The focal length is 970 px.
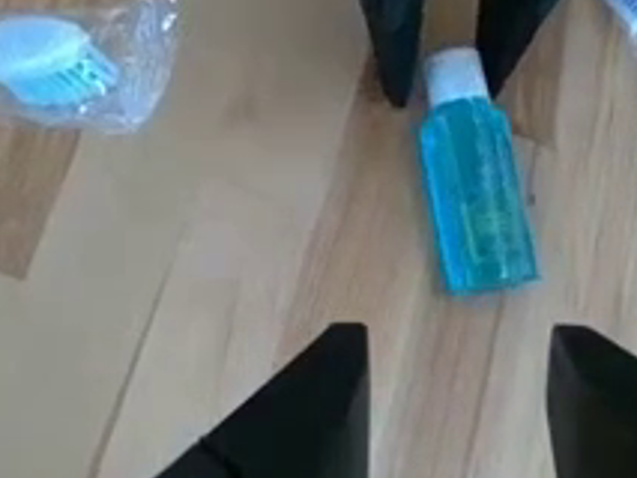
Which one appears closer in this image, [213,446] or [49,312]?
[213,446]

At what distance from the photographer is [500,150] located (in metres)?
0.35

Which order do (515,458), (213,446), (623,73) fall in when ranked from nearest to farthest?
(213,446) → (515,458) → (623,73)

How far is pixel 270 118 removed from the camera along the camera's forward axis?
358mm

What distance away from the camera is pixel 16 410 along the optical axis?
1.031 feet

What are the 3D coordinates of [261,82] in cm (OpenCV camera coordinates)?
(-2.1, -5.9, 36.1)

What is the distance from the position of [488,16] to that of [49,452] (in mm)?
217

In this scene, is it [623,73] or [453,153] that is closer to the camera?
[453,153]

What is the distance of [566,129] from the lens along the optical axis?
388mm

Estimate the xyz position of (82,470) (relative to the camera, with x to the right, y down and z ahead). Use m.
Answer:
(-0.074, 0.073, 0.315)

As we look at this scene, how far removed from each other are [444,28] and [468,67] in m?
0.04

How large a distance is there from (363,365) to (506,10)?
0.28 meters

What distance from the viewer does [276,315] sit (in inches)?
13.43

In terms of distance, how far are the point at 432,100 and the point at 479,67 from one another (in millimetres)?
23

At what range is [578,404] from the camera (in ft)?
0.30

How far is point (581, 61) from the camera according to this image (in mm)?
397

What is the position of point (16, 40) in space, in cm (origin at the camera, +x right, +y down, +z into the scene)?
(-5.9, -3.9, 19.3)

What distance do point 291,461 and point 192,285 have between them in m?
0.27

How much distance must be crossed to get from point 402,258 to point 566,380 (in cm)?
26.2

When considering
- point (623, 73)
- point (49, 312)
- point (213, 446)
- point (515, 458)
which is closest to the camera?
point (213, 446)

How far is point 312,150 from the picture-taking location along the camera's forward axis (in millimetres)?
359

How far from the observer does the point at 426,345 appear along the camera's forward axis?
35.2 cm
